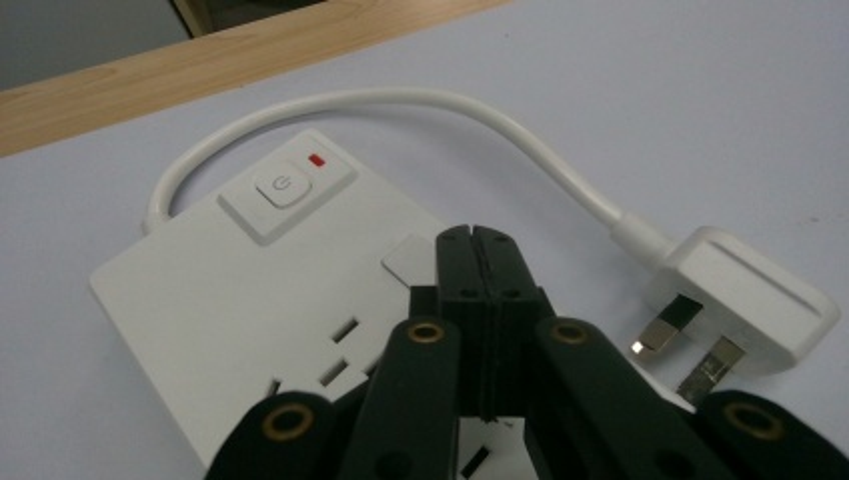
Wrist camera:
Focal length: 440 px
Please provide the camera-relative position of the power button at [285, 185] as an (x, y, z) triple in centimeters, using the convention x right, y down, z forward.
[-4.4, -1.8, 13.8]

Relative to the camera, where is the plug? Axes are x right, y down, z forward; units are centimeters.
[7.3, 1.4, 10.5]

